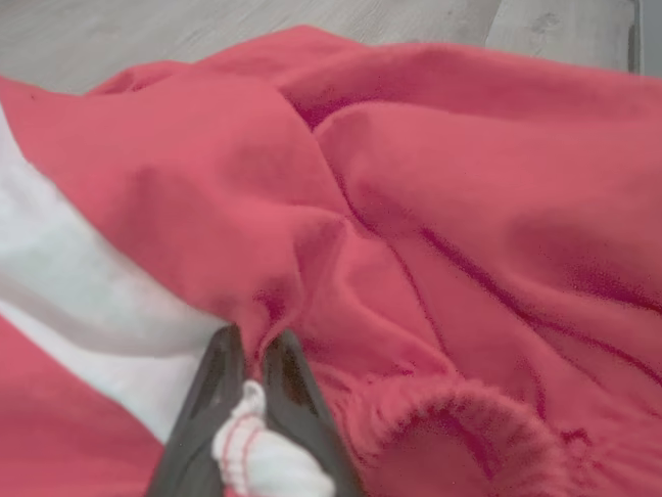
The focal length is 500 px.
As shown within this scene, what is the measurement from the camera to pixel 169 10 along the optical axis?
131.4 centimetres

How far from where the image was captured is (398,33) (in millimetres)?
1304

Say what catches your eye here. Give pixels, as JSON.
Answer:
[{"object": "garment", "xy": [467, 220]}]

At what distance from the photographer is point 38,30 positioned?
118.1cm

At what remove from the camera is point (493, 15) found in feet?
4.717

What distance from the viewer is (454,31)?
1345 millimetres

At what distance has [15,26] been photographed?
1.194 m

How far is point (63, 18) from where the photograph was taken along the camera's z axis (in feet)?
4.070

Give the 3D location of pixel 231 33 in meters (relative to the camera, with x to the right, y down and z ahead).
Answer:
(-0.243, -0.520, 1.241)

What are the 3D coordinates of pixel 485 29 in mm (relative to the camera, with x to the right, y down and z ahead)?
(377, -542, 1367)

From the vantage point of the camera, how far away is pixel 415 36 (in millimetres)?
1304
